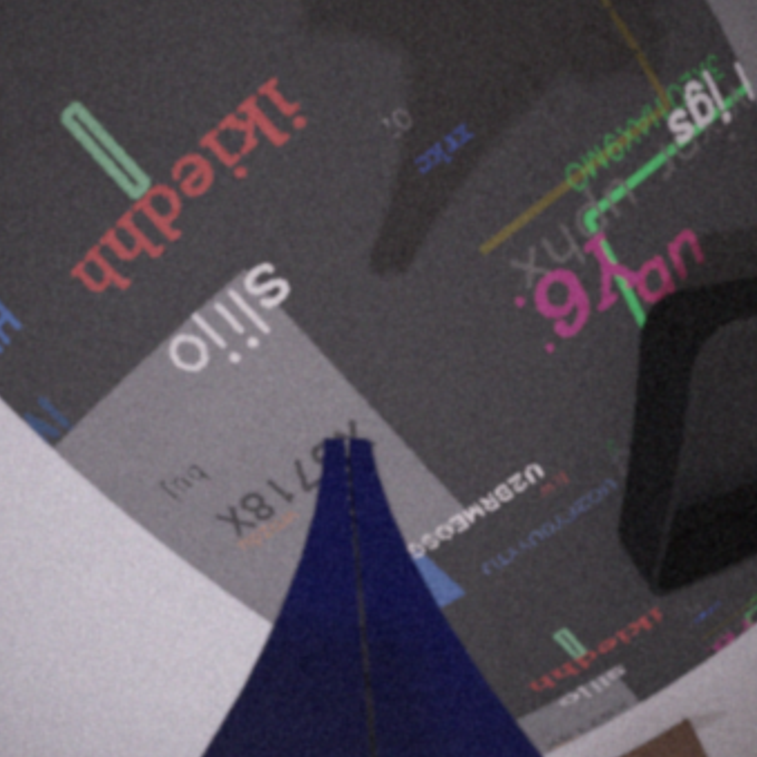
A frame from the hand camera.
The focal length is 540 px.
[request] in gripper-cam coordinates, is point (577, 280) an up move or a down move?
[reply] Up
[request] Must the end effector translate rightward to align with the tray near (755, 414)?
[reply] Yes
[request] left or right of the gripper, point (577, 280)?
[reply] Right
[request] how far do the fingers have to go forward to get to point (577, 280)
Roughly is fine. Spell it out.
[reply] Two inches
